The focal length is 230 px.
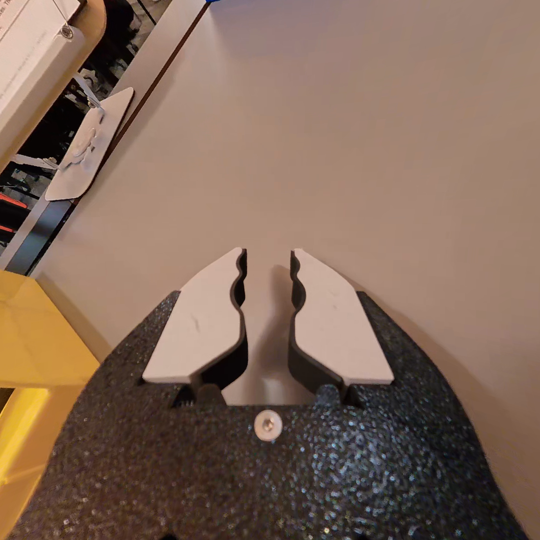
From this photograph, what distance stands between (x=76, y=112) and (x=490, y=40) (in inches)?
77.82

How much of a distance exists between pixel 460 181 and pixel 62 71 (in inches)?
16.95

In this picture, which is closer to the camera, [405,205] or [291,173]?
[405,205]

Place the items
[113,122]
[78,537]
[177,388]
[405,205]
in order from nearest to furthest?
1. [78,537]
2. [177,388]
3. [405,205]
4. [113,122]

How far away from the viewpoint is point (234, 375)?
0.239ft

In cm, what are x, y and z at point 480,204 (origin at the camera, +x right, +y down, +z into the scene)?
(11.2, -3.5, 12.0)

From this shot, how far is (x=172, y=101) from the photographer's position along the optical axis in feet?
1.061

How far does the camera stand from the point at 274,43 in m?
0.254

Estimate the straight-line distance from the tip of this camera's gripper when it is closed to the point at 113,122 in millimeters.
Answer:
436

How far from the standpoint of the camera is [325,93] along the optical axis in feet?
0.643

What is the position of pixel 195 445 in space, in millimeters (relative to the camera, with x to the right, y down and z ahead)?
(-15, 36, 46)

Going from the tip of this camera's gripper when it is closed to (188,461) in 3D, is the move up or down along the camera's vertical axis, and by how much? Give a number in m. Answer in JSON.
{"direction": "down", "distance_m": 0.048}

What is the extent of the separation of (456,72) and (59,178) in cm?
58.2

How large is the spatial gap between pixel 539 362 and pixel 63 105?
198.4cm

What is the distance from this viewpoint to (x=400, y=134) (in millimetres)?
153

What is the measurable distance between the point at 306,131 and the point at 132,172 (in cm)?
24.9

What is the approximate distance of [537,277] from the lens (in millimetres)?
102

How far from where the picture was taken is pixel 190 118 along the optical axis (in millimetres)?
286

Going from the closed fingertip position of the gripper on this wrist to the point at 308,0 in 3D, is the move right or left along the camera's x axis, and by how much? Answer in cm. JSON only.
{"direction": "right", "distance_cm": 4.4}

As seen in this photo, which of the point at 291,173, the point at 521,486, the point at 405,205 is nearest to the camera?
the point at 521,486

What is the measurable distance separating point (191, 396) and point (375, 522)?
0.048 m

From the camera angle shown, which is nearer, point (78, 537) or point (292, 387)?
point (78, 537)

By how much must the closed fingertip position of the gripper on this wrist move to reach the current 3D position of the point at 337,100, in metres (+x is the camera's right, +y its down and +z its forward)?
(0.057, -0.129, 0.044)

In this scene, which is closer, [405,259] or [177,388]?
[177,388]

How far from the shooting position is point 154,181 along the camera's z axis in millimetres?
278

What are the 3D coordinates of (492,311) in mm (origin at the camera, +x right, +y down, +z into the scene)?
(103, 19, 105)

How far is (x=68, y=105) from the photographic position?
4.298 feet
